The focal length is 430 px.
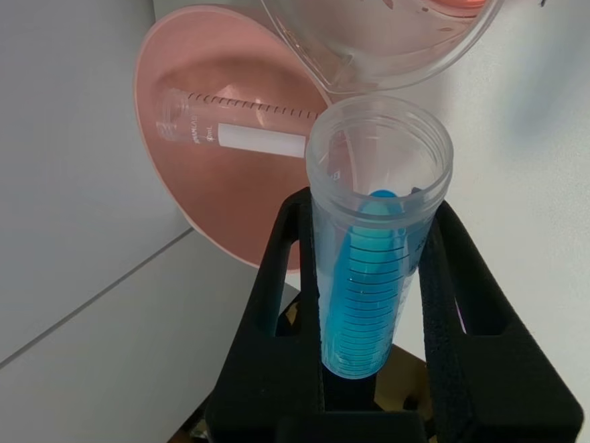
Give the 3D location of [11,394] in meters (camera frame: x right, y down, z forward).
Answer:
(-0.223, 0.136, 0.358)

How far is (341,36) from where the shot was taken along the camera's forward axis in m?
0.152

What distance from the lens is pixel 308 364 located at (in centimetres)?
7.5

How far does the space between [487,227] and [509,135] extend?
6.1 cm

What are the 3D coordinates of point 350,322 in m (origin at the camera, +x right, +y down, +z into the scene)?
(0.017, 0.030, 0.129)

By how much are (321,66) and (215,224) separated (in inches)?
6.47

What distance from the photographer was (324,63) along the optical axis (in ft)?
0.479

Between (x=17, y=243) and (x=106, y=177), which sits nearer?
(x=17, y=243)

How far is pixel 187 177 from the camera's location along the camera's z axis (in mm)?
289

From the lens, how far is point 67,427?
1.414 feet

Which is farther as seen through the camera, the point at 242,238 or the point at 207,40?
the point at 242,238

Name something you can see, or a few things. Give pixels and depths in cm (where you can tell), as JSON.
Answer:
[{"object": "container", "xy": [381, 41]}, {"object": "empty graduated tube", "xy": [233, 124], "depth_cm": 25.2}, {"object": "pink bowl", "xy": [220, 181], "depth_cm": 29.8}]

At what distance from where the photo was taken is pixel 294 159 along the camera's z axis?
0.977 feet

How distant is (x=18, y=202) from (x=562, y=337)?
0.363m

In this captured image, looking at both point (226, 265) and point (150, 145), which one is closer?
point (150, 145)

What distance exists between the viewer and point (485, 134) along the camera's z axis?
22.5 centimetres

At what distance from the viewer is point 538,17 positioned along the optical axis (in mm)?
184

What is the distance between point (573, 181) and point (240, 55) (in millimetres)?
197
